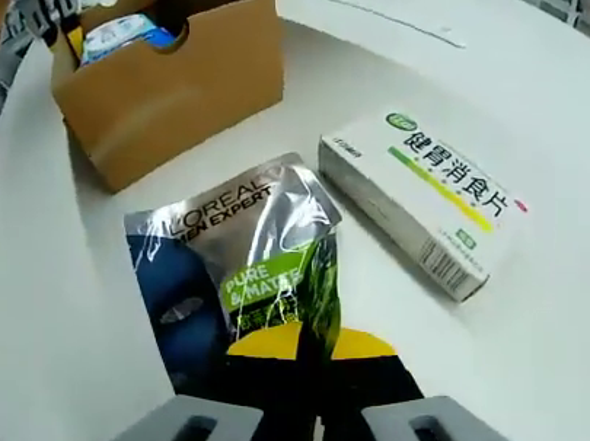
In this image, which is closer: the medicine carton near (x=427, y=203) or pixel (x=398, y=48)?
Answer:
the medicine carton near (x=427, y=203)
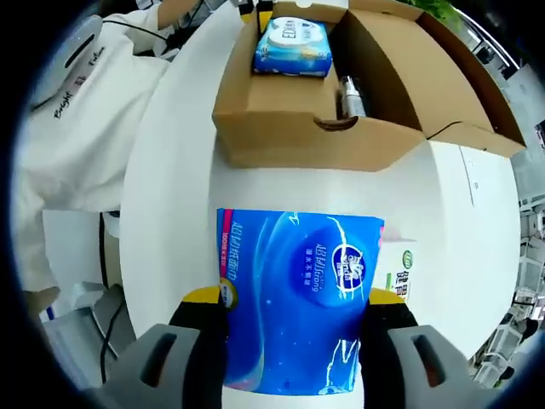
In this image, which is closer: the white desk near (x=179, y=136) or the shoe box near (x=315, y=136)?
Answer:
the shoe box
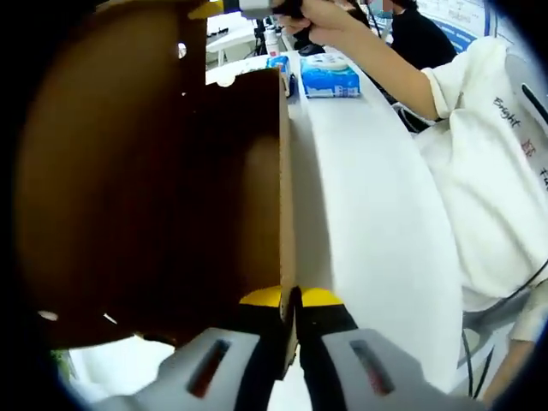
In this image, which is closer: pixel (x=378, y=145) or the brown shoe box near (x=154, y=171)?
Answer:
the brown shoe box near (x=154, y=171)
